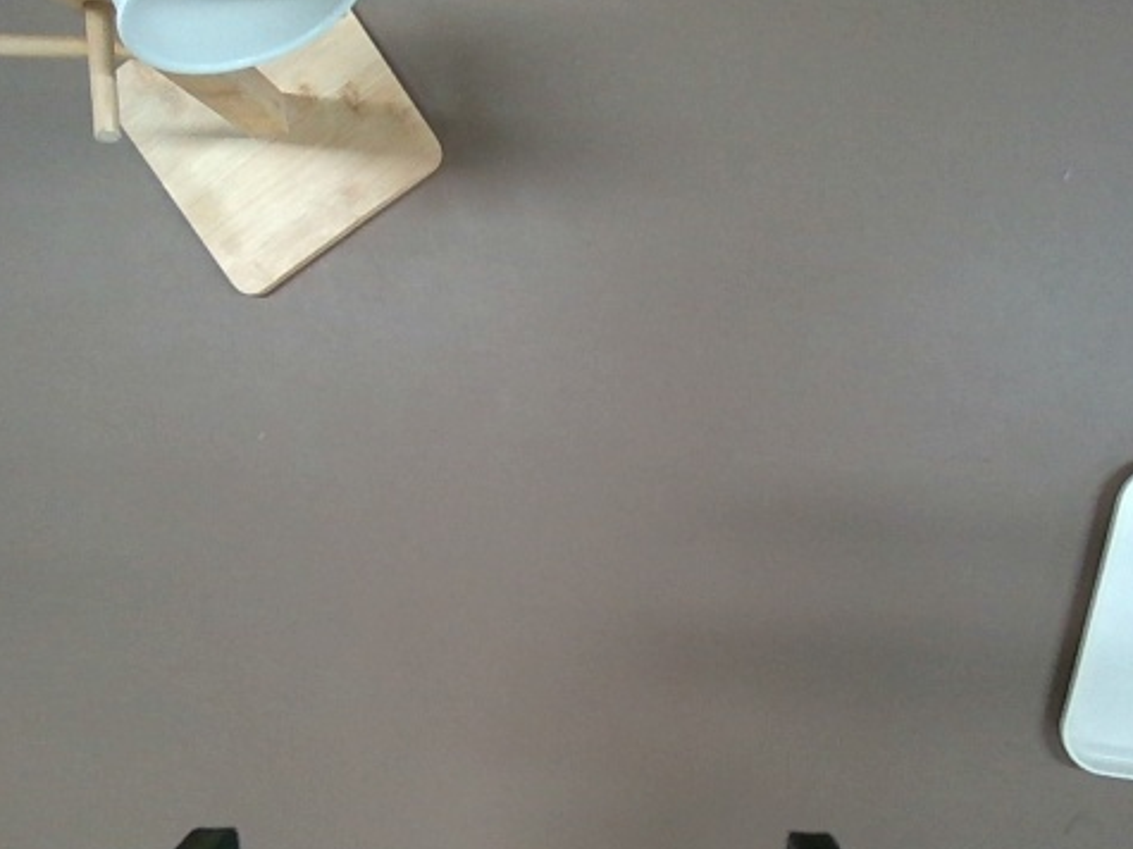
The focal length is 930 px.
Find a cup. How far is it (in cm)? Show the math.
Position in the image: (199, 10)
Edge pixels: (118, 11), (347, 11)
Apparent size = 347 - 118 = 229 px
Physical size: about 7.7 cm
Distance from the camera = focal length * physical size / apparent size = 930 * 7.7 / 229 = 31.3 cm
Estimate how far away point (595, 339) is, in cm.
60.2
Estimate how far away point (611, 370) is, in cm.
60.5
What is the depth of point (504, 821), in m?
0.661
